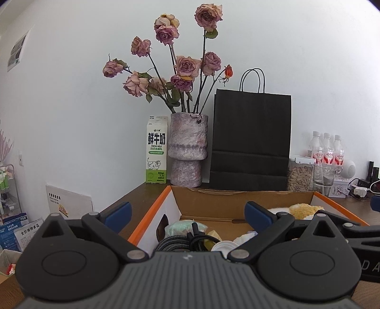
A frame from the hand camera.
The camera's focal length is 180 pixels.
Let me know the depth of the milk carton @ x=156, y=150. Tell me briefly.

Roughly 23.5in.

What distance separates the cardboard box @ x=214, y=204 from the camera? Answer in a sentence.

The camera is 13.8in from the cardboard box @ x=214, y=204.

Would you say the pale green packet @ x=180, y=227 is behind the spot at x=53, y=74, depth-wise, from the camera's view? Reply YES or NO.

NO.

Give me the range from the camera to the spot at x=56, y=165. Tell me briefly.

Roughly 32.2in.

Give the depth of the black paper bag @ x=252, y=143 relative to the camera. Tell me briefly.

Roughly 20.8in from the viewpoint.

